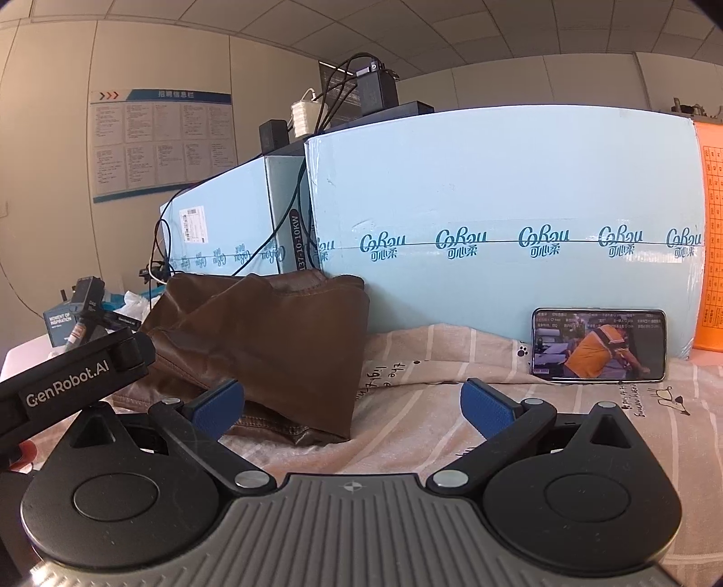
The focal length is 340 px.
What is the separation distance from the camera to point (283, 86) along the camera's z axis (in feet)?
8.56

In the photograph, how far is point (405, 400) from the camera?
282mm

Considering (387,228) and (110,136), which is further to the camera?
(110,136)

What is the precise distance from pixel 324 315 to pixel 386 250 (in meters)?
0.10

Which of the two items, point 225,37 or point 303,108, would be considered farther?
point 225,37

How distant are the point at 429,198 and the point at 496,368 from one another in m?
0.18

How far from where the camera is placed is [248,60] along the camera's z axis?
2.26 meters

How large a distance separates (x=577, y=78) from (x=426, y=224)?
394.2 cm

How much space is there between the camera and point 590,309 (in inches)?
10.94

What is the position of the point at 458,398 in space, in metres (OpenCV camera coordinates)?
(0.093, 0.084, 0.270)

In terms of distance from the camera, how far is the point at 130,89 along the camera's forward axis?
5.070 feet

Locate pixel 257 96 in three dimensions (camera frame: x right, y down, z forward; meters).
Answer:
(-0.783, -1.736, 2.407)

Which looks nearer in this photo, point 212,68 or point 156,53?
point 156,53

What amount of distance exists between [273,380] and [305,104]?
1.331ft

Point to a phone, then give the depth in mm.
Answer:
(599, 346), 265 mm

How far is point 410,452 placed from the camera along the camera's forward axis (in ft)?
0.72

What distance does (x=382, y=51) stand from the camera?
9.324 ft

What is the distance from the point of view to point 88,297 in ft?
1.59
